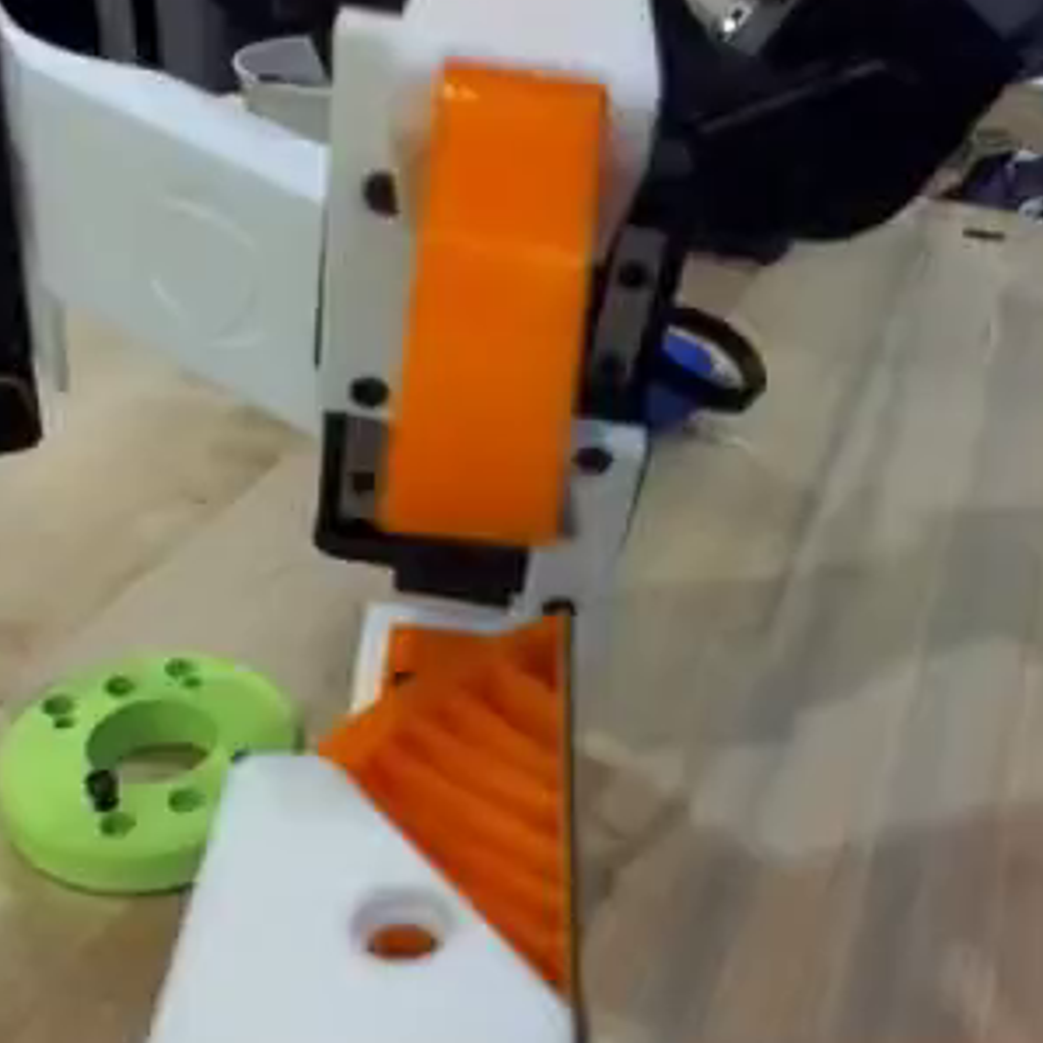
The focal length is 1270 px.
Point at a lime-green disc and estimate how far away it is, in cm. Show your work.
Position in the image: (145, 733)
Edges: (41, 871), (219, 659)
Size in pixels = √((219 − 41)² + (871 − 659)²) = 277 px
Real size ≈ 8.6 cm
Depth = focal length × real size ÷ size in pixels = 1270 × 8.6 ÷ 277 = 39.4 cm
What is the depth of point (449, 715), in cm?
16.3
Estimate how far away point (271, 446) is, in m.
0.569
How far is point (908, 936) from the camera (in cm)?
36.8
